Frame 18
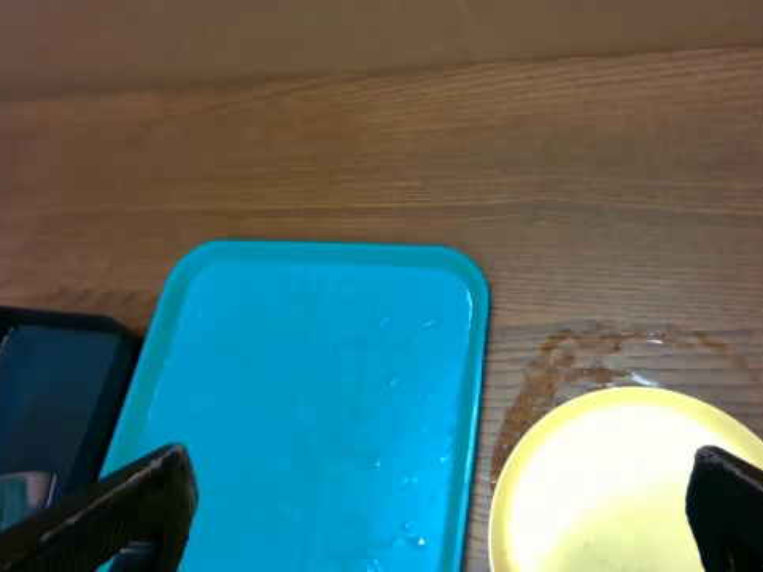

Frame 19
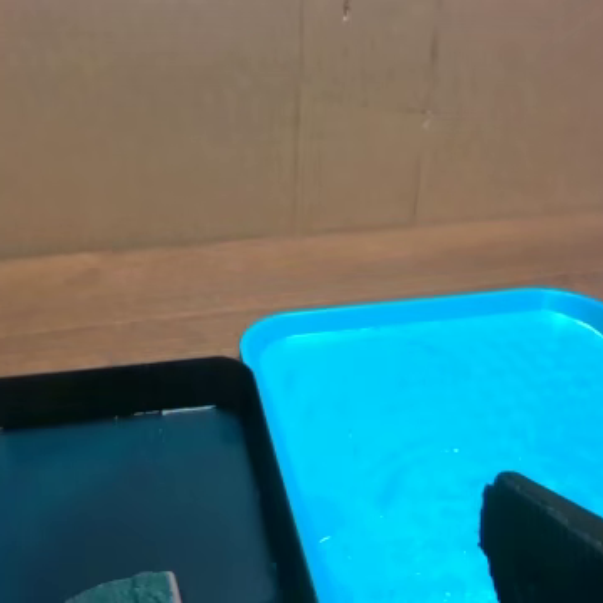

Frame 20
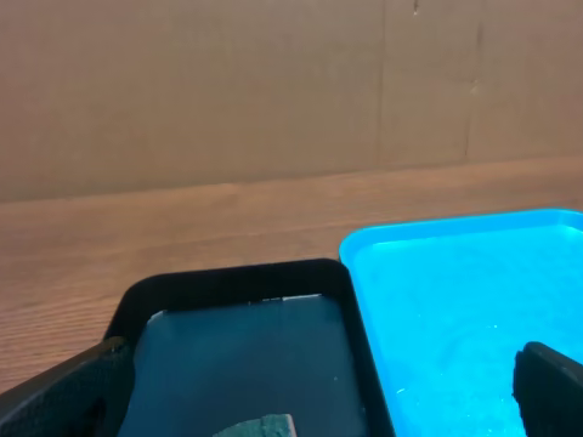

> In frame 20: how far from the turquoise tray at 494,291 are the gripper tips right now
Approximately 31.3 cm.
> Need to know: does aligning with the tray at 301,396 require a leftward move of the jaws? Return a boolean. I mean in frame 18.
True
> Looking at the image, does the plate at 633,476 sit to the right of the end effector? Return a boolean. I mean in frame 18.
True
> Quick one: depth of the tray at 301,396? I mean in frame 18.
Approximately 41.7 cm.
